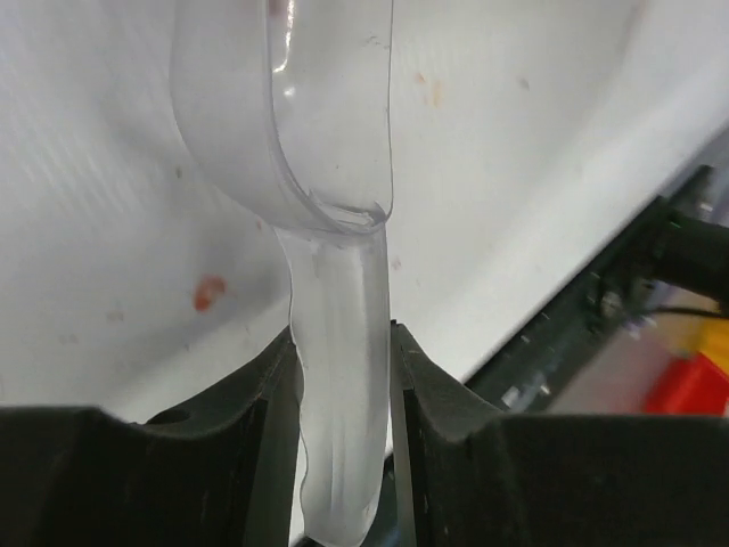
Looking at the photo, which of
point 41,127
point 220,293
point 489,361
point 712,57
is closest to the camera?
point 41,127

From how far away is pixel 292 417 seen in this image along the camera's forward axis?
103mm

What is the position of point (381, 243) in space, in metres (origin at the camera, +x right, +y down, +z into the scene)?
(0.005, -0.012, 0.153)

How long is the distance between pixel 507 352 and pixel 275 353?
9.32 inches

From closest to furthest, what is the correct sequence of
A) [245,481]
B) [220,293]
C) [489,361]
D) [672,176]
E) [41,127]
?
1. [245,481]
2. [41,127]
3. [220,293]
4. [489,361]
5. [672,176]

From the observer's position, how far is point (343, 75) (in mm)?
144

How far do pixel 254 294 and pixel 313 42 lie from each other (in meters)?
0.084

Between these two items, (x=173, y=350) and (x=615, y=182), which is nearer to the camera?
(x=173, y=350)

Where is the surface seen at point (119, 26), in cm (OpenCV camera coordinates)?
(-5.9, -6.0, 10.5)

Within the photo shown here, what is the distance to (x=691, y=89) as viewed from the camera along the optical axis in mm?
347

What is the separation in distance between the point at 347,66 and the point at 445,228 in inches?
3.70

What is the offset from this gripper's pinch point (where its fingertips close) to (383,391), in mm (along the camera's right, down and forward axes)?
(12, 22, 13)

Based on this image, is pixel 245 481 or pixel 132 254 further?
pixel 132 254

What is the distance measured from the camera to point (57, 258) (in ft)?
0.377

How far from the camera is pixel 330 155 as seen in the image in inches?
5.91

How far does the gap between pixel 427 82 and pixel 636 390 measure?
2.042 feet

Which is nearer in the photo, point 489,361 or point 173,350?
point 173,350

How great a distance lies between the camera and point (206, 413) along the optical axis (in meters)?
0.076

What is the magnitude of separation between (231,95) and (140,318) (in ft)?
0.234

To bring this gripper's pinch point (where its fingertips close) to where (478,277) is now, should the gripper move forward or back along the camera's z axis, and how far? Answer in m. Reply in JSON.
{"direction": "forward", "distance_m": 0.101}

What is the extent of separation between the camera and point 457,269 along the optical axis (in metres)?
0.233

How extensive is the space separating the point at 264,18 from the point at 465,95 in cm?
9.6

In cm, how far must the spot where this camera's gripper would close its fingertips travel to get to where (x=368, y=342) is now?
1.2

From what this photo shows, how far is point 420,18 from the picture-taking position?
16.0 centimetres

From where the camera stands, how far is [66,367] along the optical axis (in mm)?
126

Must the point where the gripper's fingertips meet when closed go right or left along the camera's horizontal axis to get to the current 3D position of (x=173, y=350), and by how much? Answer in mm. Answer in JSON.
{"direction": "left", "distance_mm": 57}

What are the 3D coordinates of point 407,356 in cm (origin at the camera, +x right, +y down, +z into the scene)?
(1.0, 1.9, 11.1)
